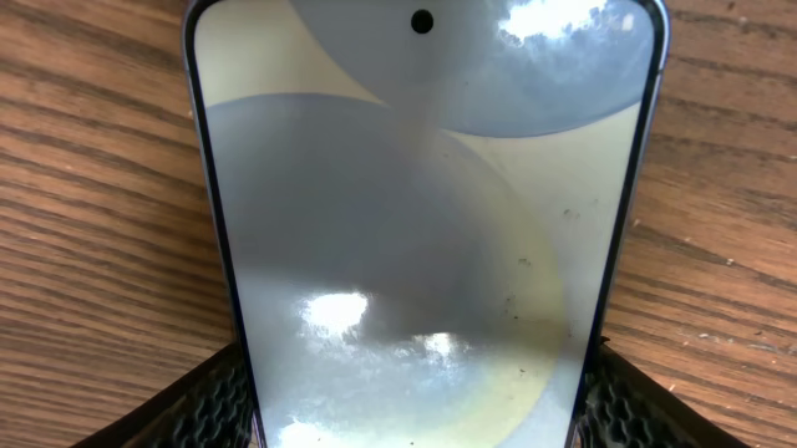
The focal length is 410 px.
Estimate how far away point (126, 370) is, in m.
0.098
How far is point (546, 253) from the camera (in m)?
0.074
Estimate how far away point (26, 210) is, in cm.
8.3
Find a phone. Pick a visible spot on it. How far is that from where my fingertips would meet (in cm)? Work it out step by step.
Where the fingertips would meet: at (395, 367), depth ~ 9.5 cm
Phone: at (425, 126), depth ~ 6.5 cm
Ahead = object depth - fingertip depth = 6.5 - 9.5 = -3.0 cm
Right of the fingertips ~ 0.5 cm
Down from the fingertips ~ -5.0 cm
Distance = sqrt(ahead**2 + right**2 + down**2) = sqrt((-3.0)**2 + 0.5**2 + (-5.0)**2) = 5.9 cm
